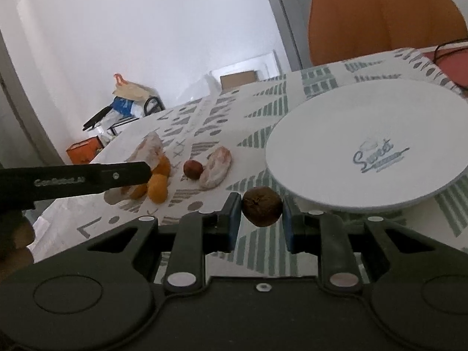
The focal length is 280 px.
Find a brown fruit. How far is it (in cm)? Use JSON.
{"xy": [260, 204], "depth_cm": 12.5}
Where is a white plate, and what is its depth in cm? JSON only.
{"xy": [374, 145], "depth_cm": 26.5}
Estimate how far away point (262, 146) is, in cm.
34.2
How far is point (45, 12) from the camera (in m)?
1.688
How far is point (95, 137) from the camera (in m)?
2.083
